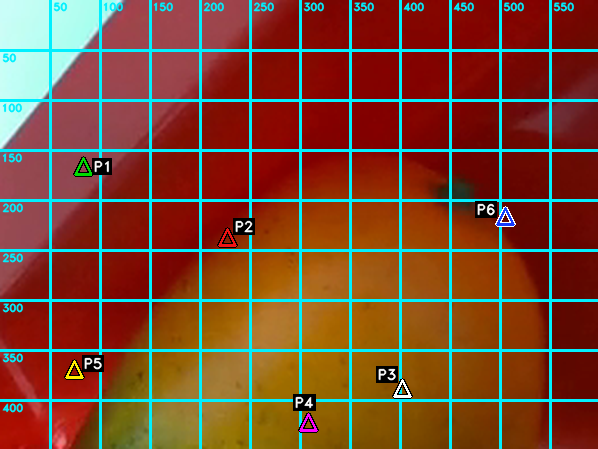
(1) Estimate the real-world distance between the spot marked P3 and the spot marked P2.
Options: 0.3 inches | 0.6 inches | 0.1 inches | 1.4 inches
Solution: 1.4 inches
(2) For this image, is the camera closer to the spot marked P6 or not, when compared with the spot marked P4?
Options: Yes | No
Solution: No
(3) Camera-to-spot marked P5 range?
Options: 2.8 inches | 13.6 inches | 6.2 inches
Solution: 6.2 inches
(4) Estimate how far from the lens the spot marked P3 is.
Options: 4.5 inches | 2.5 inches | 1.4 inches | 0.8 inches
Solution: 4.5 inches
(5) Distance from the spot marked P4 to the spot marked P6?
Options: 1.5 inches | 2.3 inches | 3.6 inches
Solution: 2.3 inches
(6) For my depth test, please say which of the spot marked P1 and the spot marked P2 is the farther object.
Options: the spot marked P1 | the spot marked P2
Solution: the spot marked P2
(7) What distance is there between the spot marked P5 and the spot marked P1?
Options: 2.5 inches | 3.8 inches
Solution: 2.5 inches
